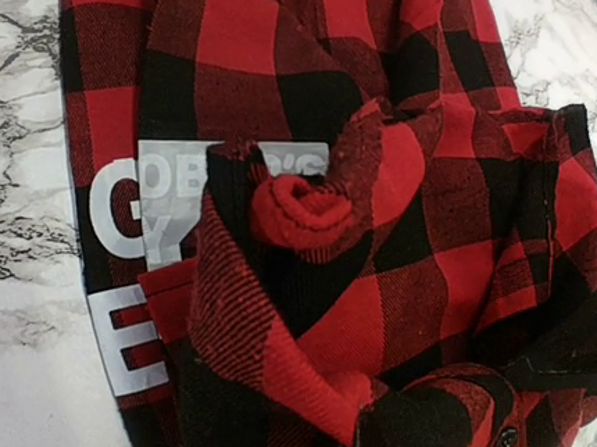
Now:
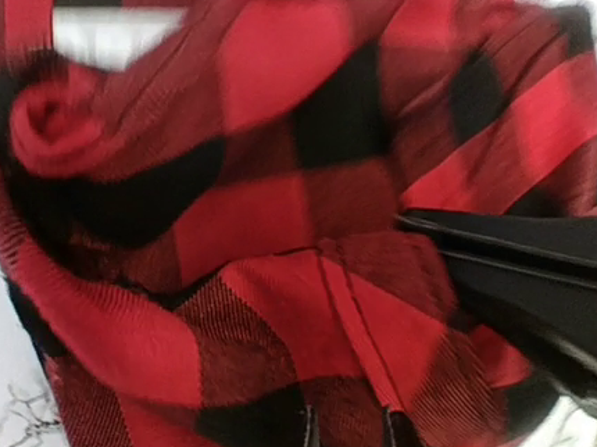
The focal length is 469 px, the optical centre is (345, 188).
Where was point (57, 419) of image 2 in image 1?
out of view
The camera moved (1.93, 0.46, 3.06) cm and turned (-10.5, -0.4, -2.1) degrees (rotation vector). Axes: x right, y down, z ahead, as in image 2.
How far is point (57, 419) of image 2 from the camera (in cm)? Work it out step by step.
Same point in image 1: out of view, so can't triangulate
Depth by eye ≈ 12.0 cm
